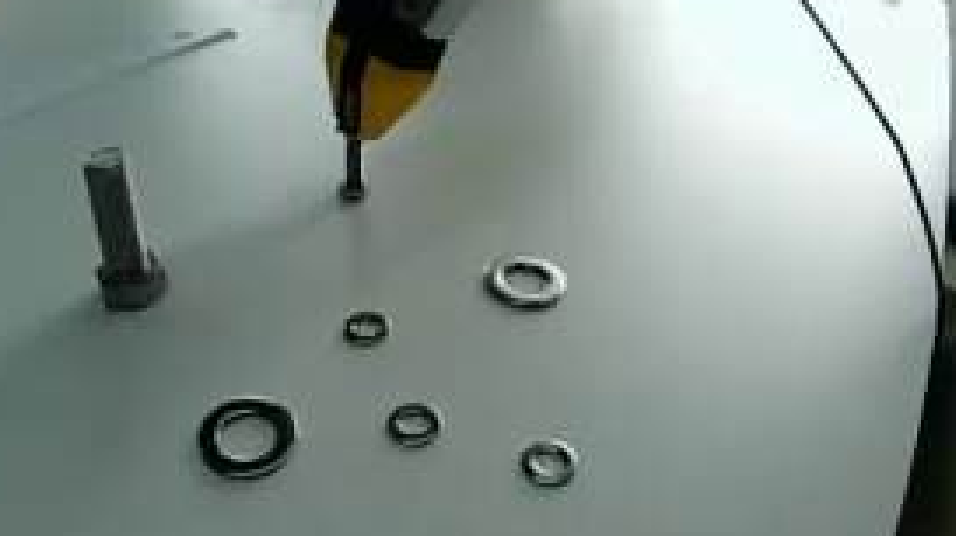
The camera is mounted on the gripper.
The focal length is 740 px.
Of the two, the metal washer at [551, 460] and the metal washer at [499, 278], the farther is the metal washer at [499, 278].
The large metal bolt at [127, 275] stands 0.06 m high.
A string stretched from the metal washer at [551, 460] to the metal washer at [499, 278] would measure 0.10 m.
